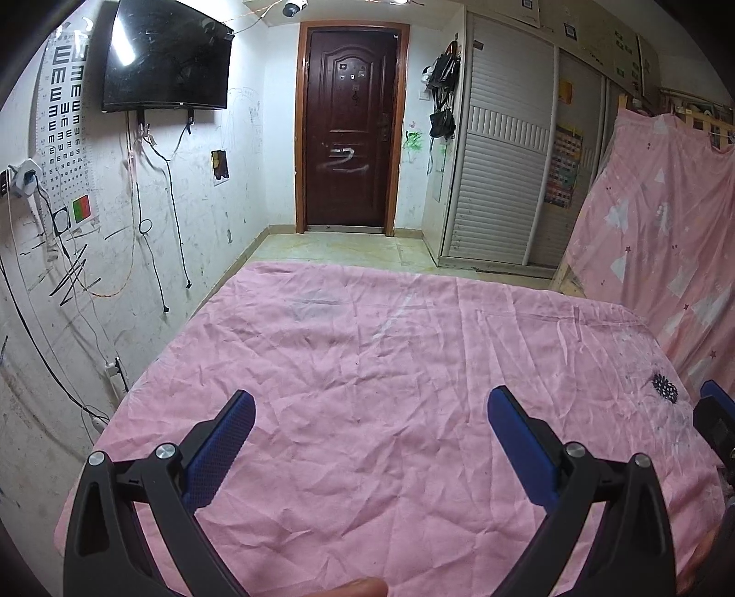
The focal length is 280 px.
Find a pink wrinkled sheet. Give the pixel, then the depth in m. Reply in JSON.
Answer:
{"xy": [391, 391], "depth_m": 0.190}

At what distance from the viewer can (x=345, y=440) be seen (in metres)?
0.156

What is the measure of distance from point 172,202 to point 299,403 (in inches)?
52.53

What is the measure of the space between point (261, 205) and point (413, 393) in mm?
2492

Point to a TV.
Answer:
(166, 60)

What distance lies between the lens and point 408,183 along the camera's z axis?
2.285m

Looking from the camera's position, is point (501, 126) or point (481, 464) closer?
point (481, 464)

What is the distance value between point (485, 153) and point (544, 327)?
5.982 feet

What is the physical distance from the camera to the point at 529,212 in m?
1.815

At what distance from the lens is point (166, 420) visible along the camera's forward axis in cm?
14.3

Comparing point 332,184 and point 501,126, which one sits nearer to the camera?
point 501,126

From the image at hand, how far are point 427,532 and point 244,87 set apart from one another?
234.6 centimetres

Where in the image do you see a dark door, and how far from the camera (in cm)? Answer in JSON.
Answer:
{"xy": [352, 133], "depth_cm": 211.1}

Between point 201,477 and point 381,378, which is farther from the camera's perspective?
point 381,378

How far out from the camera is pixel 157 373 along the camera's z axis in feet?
0.579

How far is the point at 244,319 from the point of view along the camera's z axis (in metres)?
0.241

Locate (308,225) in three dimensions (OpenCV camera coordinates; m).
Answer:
(-0.583, -0.837, 2.559)

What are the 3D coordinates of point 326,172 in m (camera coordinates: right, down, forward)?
(-0.387, -1.257, 2.283)

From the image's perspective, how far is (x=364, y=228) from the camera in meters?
2.574

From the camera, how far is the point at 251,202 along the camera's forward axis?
201.1 centimetres
